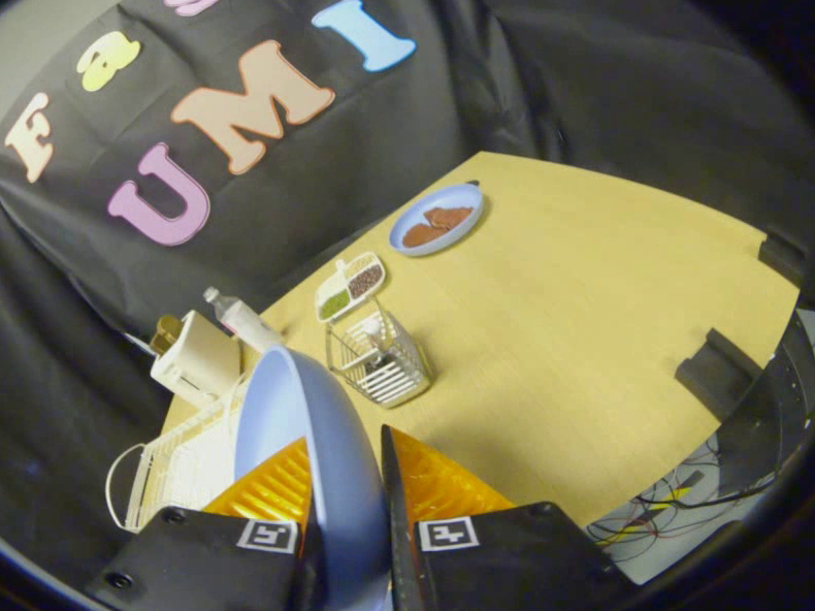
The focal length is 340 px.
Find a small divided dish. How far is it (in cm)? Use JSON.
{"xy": [350, 287], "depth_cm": 66.0}
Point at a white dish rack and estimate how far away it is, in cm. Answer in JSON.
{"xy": [177, 465], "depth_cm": 52.4}
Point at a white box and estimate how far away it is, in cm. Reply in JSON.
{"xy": [197, 356], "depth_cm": 60.2}
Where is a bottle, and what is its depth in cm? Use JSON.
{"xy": [240, 318], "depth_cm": 61.0}
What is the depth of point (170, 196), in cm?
81.5
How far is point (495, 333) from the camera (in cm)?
38.2
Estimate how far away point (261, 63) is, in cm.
64.0
